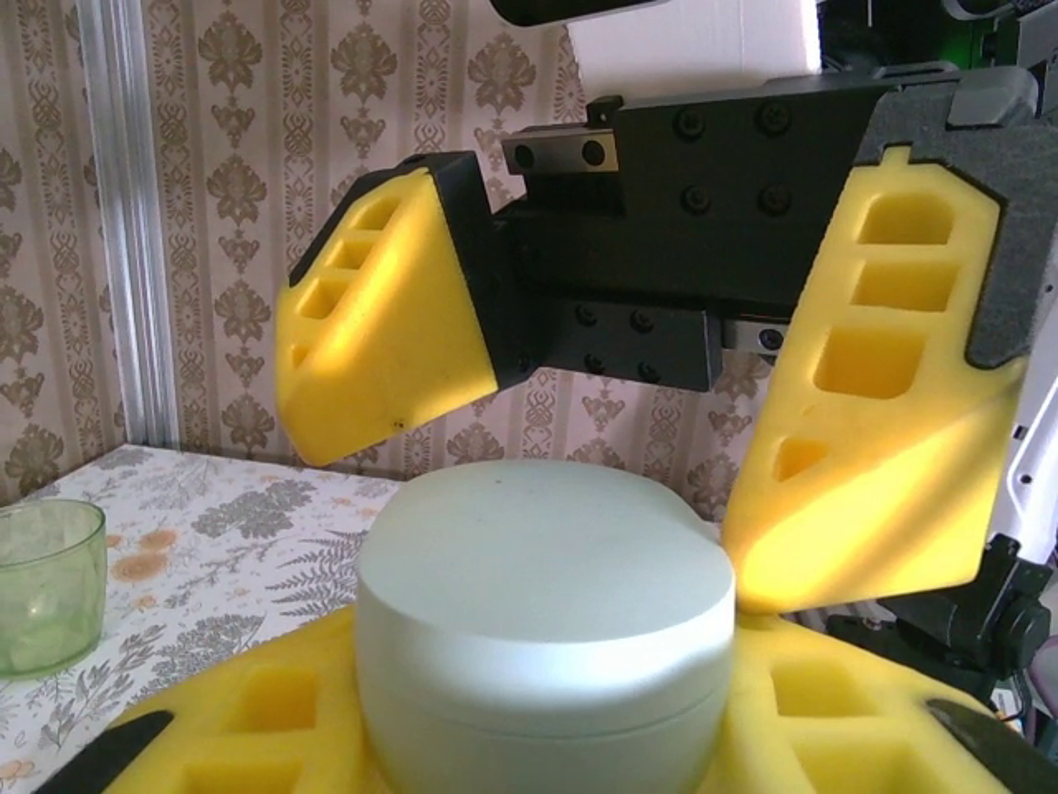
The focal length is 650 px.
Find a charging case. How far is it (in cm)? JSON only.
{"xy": [546, 624], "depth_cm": 5.3}
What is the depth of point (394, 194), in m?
0.14
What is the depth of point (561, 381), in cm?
72.2
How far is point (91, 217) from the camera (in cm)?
67.4
